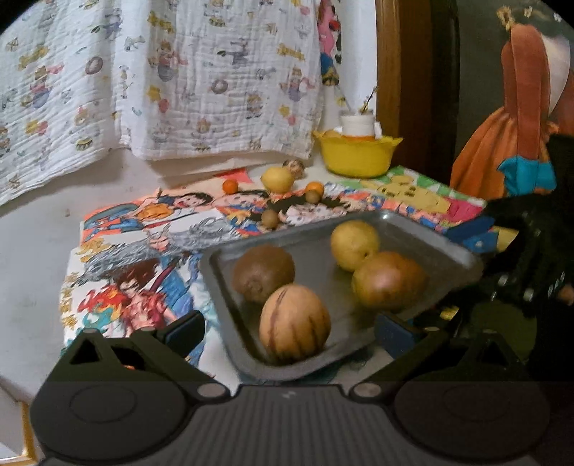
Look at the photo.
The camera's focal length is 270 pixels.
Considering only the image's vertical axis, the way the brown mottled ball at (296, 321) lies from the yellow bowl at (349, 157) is down.
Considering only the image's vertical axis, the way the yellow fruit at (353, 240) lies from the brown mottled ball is up.
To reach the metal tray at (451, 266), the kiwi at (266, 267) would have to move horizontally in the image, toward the right.
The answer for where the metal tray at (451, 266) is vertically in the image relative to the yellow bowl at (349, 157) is down.
